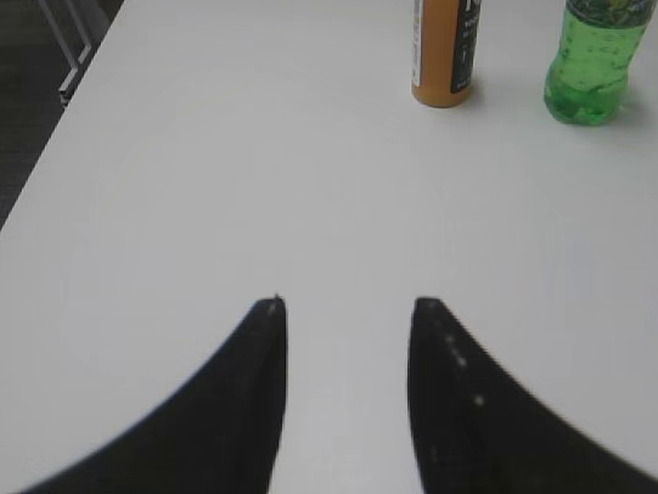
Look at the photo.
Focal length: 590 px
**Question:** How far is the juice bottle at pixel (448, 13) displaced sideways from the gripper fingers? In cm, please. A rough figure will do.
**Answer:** right 8 centimetres

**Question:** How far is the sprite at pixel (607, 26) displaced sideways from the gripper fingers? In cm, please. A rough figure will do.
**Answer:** right 18 centimetres

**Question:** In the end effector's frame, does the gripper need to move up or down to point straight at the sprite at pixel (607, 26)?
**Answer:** up

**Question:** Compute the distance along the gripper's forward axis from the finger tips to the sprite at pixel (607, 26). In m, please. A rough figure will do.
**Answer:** approx. 0.32 metres

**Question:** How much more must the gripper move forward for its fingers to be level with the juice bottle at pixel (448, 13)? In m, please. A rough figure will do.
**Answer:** approx. 0.35 metres

